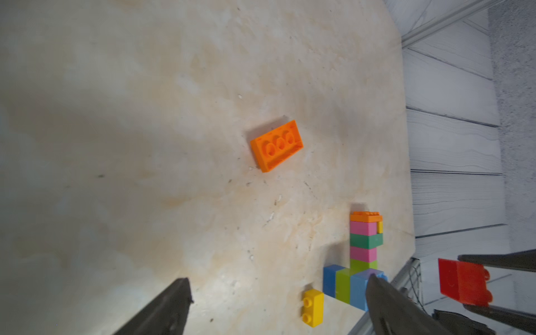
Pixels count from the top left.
> How much is the width of the orange brick at (280, 143) (cm)?
about 3.1 cm
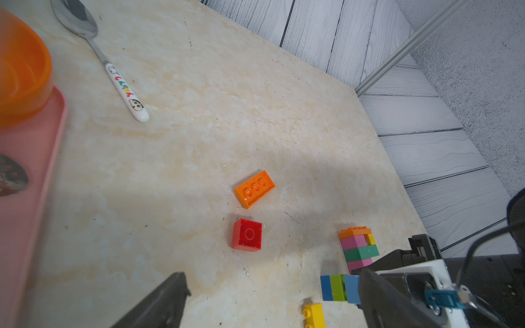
> How much is the width of the small red lego brick at (247, 240) (cm)?
about 3.6 cm
